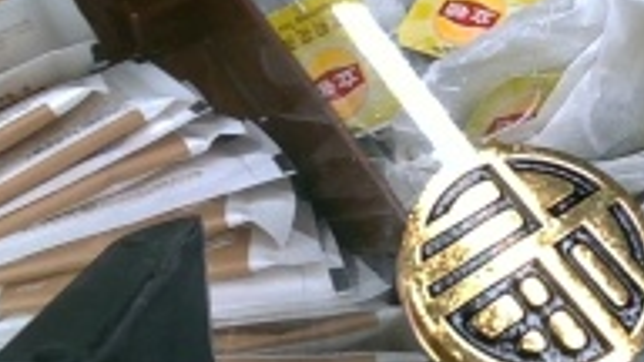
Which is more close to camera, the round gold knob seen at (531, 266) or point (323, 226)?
The round gold knob seen at (531, 266).
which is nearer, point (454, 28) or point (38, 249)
Point (38, 249).
